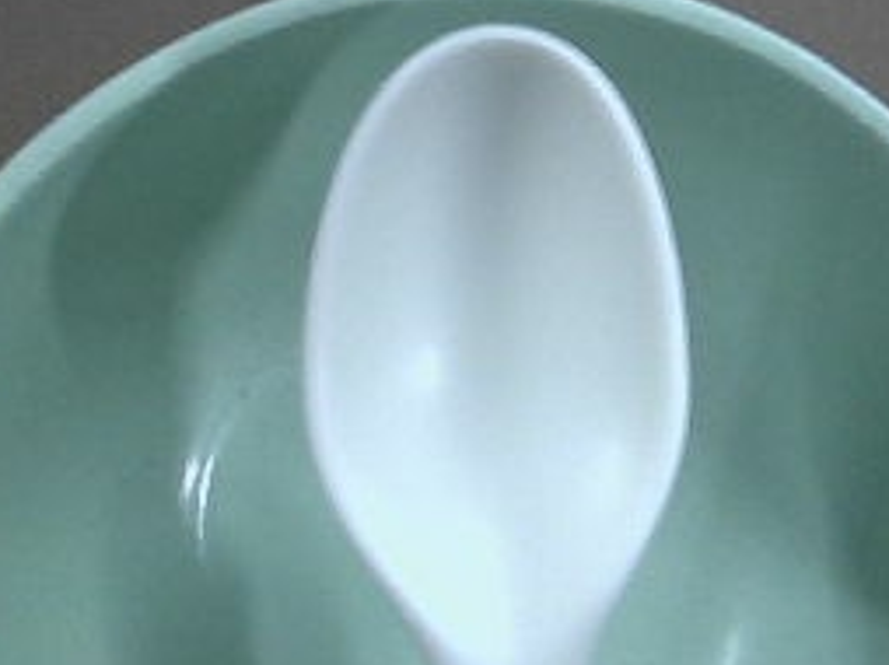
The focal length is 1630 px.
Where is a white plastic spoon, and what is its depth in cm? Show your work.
Pixel: (491, 348)
Endpoints: (341, 521), (659, 521)
Size in the image = 659 - 341 = 318 px
True size ≈ 2.9 cm
Distance from the camera = focal length × true size / size in the image = 1630 × 2.9 / 318 = 14.9 cm
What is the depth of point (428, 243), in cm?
15.9
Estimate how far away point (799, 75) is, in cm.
16.9
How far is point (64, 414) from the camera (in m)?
0.19
